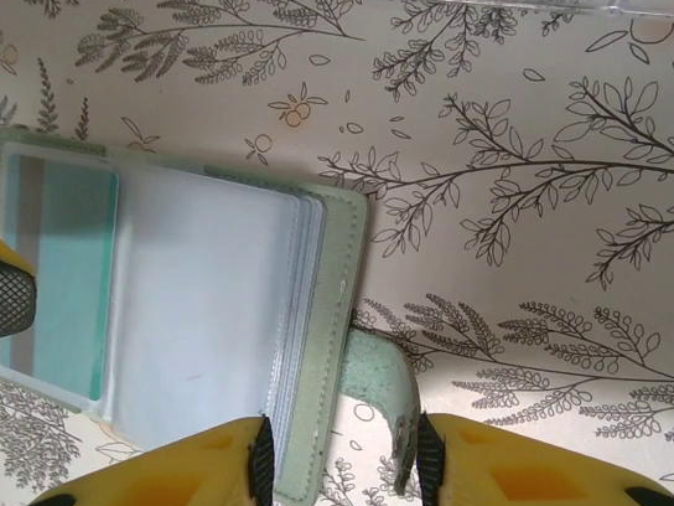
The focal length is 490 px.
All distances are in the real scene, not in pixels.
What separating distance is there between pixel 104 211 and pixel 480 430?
148mm

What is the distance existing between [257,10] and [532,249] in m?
0.110

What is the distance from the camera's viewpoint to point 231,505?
2.50 inches

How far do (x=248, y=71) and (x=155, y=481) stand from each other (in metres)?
0.124

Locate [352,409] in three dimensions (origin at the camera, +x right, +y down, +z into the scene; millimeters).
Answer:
(5, 49, 152)

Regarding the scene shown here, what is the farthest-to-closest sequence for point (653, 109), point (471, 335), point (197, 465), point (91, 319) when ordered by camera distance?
point (91, 319) → point (471, 335) → point (653, 109) → point (197, 465)

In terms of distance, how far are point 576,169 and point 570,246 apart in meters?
0.020

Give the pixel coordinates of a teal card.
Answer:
(58, 280)

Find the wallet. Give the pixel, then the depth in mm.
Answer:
[207, 290], 159 mm

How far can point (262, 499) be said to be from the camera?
86 mm

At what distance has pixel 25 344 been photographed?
19.3 cm

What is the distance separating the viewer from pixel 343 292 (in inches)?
5.78

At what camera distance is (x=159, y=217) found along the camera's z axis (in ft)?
0.535

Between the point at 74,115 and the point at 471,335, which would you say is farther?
the point at 74,115

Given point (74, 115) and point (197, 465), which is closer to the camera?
point (197, 465)

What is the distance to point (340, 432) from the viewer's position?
0.506 feet

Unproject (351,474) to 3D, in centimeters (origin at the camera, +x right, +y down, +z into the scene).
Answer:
(0.5, 7.1, 15.4)

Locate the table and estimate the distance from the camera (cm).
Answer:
[560,202], 12.5 cm

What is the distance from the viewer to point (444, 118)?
0.438 ft

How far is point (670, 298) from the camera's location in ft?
0.387
